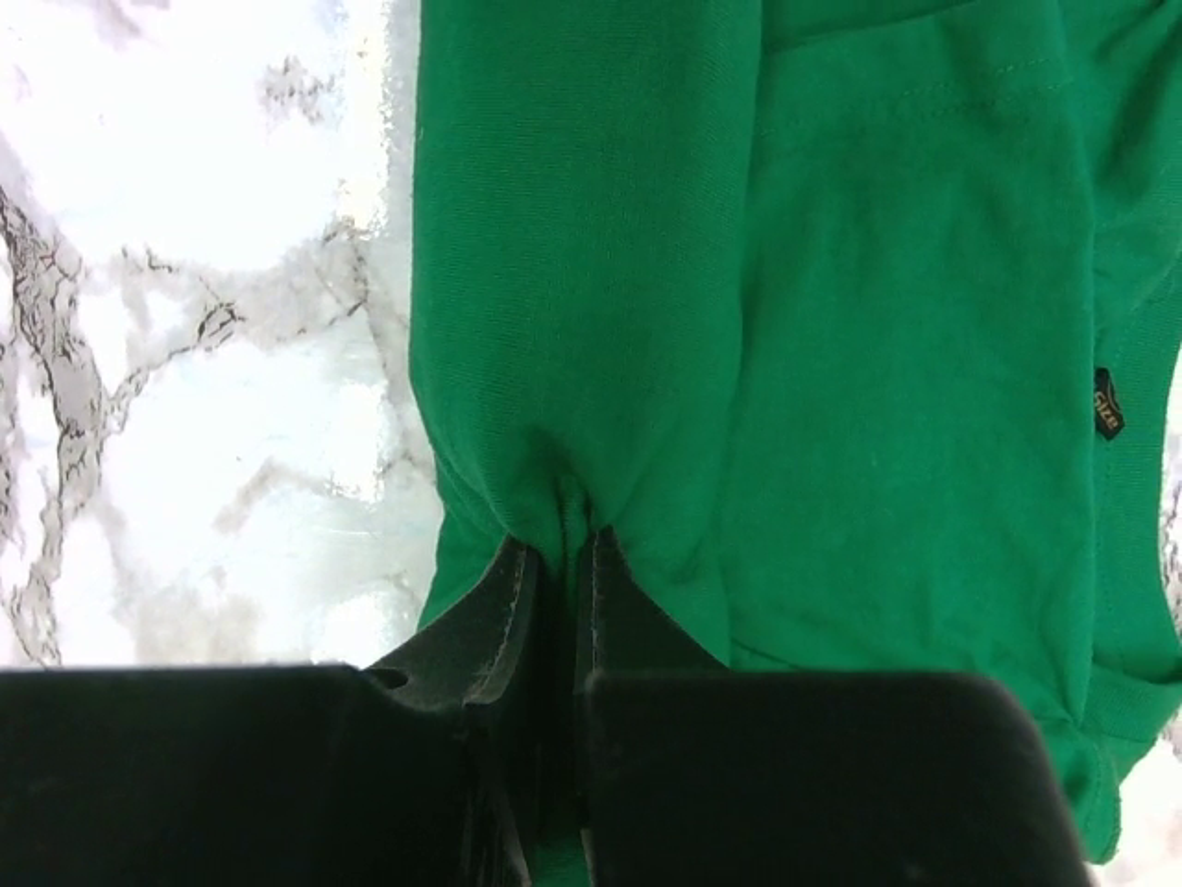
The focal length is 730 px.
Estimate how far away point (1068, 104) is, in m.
0.162
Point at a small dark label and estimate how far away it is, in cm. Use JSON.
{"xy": [1110, 420], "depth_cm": 18.4}
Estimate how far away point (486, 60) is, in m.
0.121
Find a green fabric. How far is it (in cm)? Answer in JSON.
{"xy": [782, 276], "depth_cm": 17.3}
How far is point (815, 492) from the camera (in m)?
0.184
